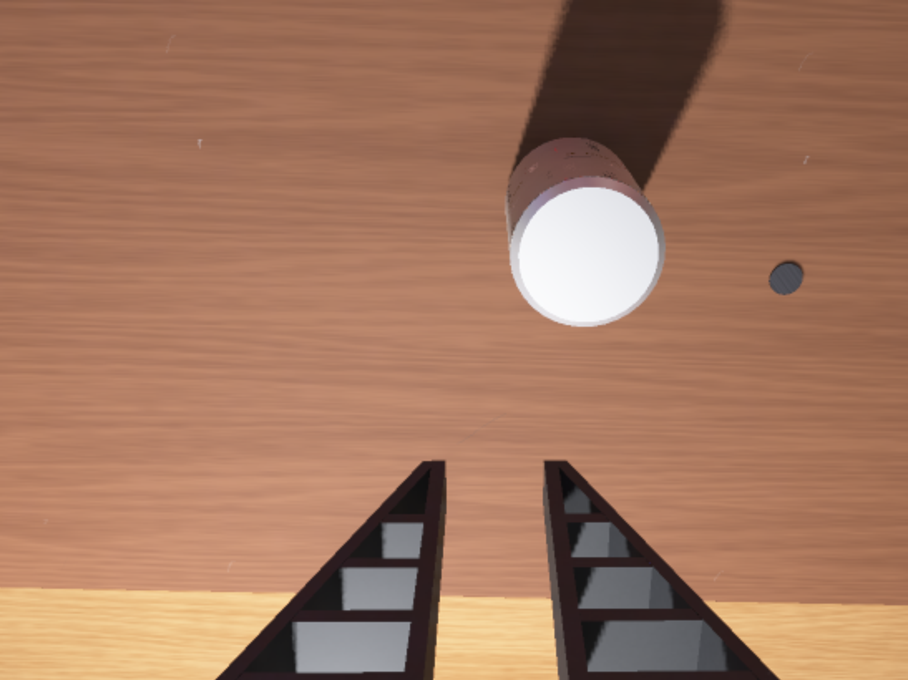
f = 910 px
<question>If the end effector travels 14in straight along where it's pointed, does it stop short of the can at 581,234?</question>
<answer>no</answer>
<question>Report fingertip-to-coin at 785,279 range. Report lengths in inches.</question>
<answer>17.1in</answer>
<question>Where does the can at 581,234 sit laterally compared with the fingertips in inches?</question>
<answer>1.6in right</answer>
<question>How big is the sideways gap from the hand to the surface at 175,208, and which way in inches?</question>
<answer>7.3in left</answer>
